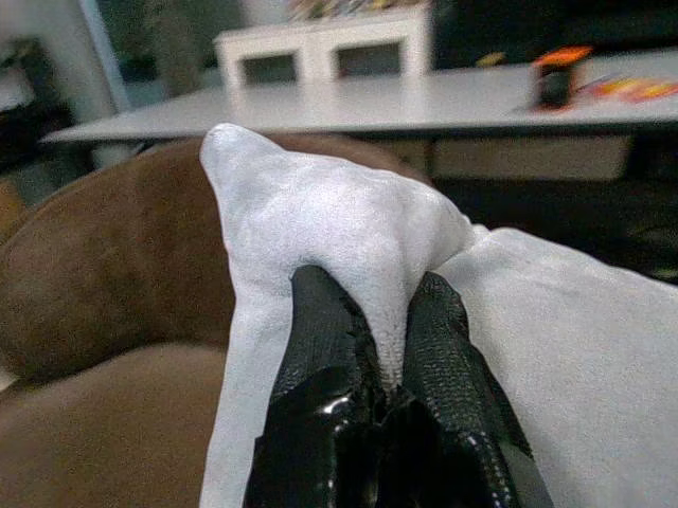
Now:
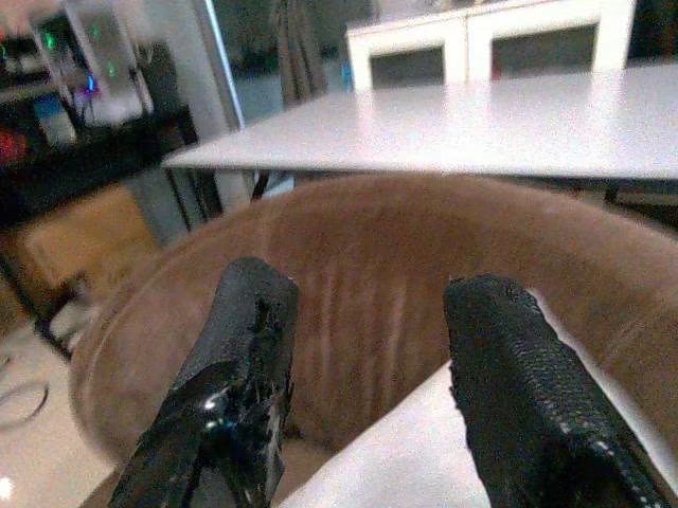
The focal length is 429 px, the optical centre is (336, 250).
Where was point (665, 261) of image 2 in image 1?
[378, 168]
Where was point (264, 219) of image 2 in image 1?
[134, 169]
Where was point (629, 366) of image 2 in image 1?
hidden
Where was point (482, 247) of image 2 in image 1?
hidden
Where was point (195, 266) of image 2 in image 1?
[76, 204]
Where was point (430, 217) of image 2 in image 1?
hidden
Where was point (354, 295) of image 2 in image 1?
[202, 215]
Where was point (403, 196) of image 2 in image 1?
hidden
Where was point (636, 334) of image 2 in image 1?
hidden
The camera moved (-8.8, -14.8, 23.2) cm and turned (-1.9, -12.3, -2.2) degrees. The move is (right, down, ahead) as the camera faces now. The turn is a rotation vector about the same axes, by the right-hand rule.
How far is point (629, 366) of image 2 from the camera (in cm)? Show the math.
Match in image 1: hidden, so can't triangulate
Estimated depth ≈ 33.4 cm
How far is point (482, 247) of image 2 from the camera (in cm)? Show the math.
Match in image 1: hidden, so can't triangulate
Estimated depth ≈ 45.6 cm
